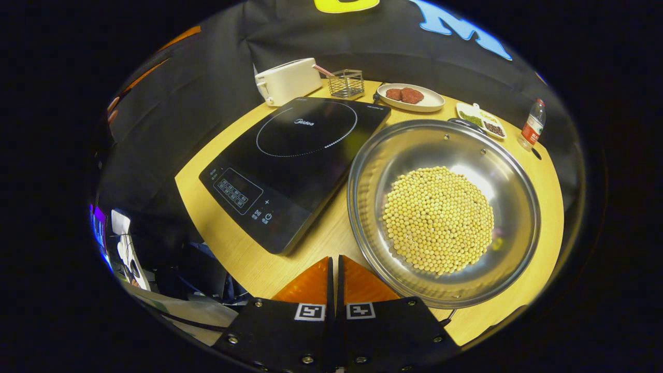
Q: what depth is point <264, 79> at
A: 0.356 m.
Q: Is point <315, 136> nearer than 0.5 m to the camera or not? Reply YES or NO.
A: YES.
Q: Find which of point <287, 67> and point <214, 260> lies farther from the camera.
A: Point <214, 260>.
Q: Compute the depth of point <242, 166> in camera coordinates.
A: 0.235 m.
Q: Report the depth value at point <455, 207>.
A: 0.181 m.
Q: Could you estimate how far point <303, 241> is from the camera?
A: 0.195 m.
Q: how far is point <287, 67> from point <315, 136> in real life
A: 0.349 m.
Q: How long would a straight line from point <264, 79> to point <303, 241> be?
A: 0.501 m.
